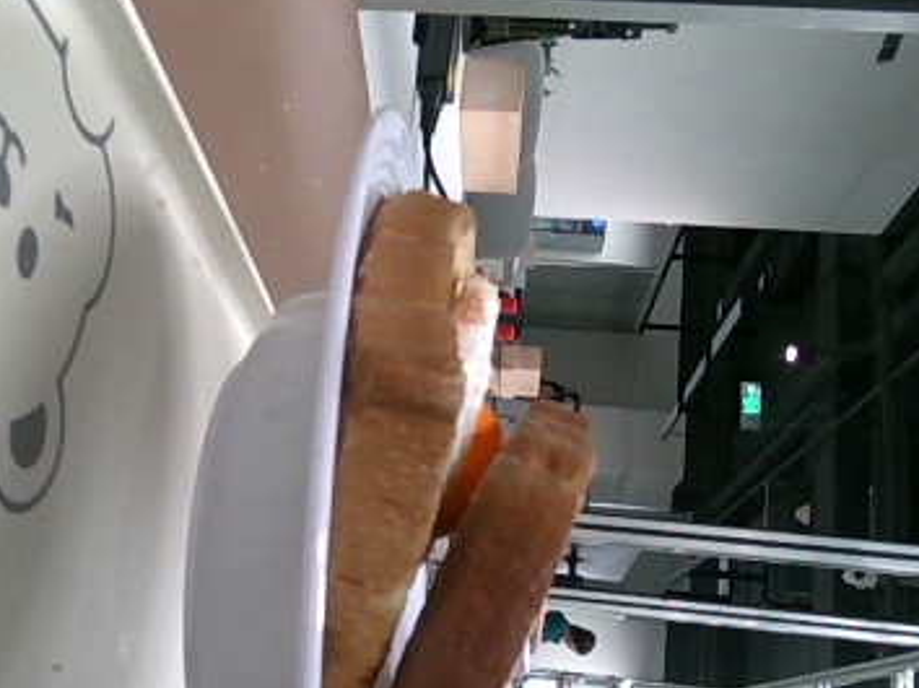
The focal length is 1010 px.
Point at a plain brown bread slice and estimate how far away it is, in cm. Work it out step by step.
Pixel: (494, 585)
Opposite edges: (429, 607), (523, 646)
Apparent size = sqrt((523 - 429)^2 + (646 - 607)^2) = 102 px
Actual size: about 1.7 cm
Distance = focal length * actual size / apparent size = 1010 * 1.7 / 102 = 16.8 cm
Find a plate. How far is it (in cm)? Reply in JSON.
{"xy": [255, 567], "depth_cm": 16.4}
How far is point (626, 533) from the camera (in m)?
1.53
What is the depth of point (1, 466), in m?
0.21
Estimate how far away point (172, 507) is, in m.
0.32
